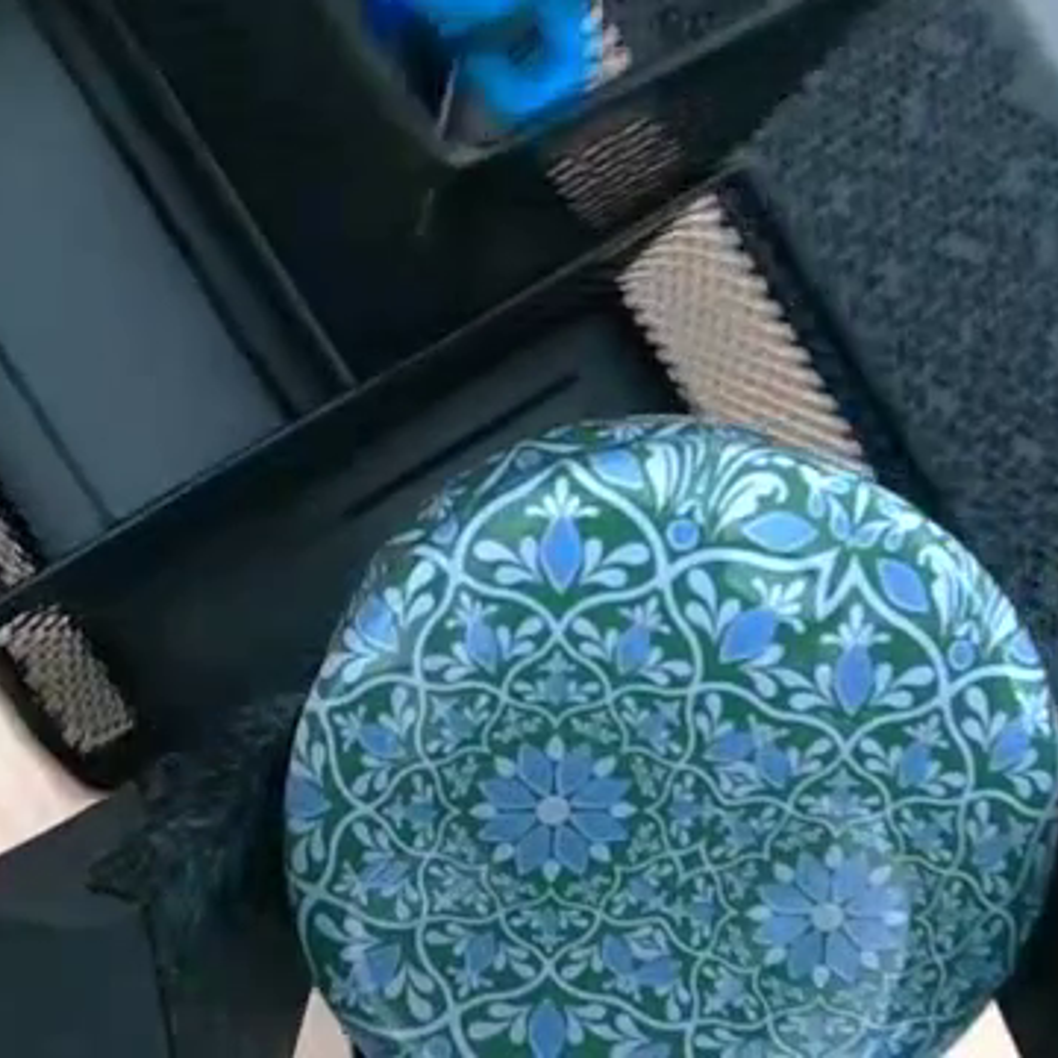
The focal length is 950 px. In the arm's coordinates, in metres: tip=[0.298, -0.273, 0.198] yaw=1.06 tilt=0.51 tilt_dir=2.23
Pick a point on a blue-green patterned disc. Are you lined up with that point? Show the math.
Blue-green patterned disc: at (677, 745)
Going straight down, the gripper lands at: (627, 694)
Gap right in the image ≈ -0.009 m, ignoring height (the point only appears right of the landing spot because of the viewpoint)
Gap up in the image ≈ -0.003 m
Image right, in the arm's axes = (cos(yaw), sin(yaw)) = (cos(1.06), sin(1.06)) = (0.489, 0.872)
Image up, in the arm's axes = (-sin(yaw), cos(yaw)) = (-0.872, 0.489)
Move = gap right × image right + gap up × image up = -0.009 × (0.489, 0.872) + (-0.003) × (-0.872, 0.489) = (-0.002, -0.009) m
Target = tip + move = (0.298, -0.273) + (-0.002, -0.009) = (0.296, -0.282) m
Distance to move = √((-0.002)² + (-0.009)²) = 0.009 m
Lined up (within 0.02 m)? 0.009 < 0.02, so yes
